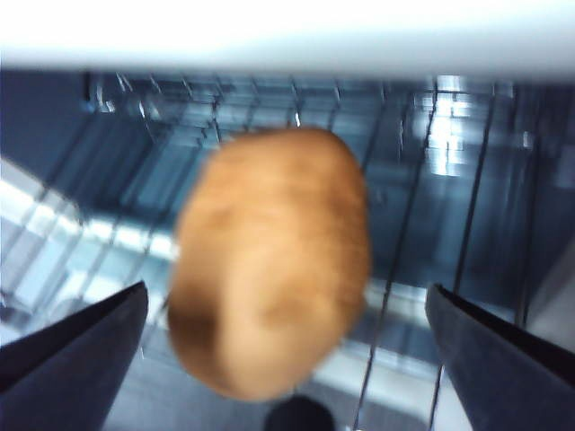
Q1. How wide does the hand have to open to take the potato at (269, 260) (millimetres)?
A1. 55 millimetres

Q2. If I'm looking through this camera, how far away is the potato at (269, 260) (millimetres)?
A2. 99 millimetres

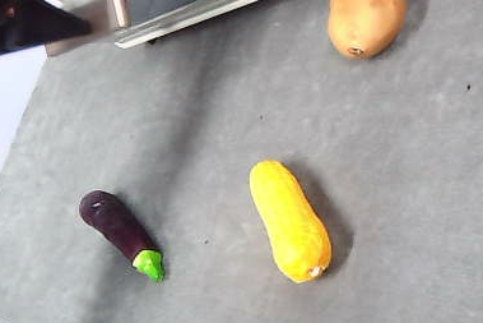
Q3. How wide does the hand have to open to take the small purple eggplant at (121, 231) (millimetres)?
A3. 40 millimetres

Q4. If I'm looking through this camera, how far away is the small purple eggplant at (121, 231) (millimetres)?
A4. 611 millimetres

